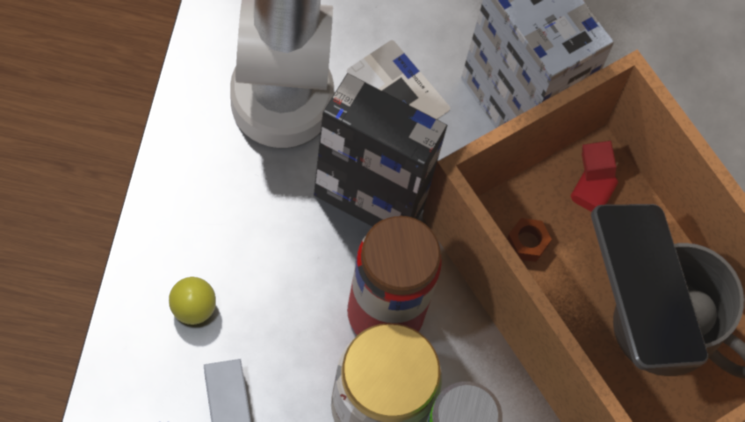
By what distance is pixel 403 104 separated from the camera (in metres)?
1.27

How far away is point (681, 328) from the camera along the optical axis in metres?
1.29

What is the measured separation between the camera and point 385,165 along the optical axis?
1.29 metres

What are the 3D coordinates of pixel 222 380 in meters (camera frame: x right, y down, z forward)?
(-0.121, 0.137, 1.325)

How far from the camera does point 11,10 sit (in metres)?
2.48

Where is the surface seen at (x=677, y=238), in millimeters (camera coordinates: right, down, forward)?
(267, 24, 1428)

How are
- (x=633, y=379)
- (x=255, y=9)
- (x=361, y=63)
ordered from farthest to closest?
(x=361, y=63), (x=633, y=379), (x=255, y=9)

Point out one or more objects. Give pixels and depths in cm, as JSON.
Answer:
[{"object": "charger", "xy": [593, 192], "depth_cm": 141.7}, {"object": "ball", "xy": [191, 300], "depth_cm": 133.7}]

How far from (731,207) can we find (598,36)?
17.6 centimetres

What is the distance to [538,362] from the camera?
1336 mm

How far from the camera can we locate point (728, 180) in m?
1.32

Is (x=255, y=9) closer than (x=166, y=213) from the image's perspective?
Yes

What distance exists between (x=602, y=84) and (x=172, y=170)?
14.80 inches

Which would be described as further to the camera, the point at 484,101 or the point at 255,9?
the point at 484,101

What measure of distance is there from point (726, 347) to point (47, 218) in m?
1.24

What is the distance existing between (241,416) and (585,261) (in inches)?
12.96

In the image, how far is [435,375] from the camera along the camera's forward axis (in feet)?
4.12

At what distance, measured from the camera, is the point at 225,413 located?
131.5 centimetres
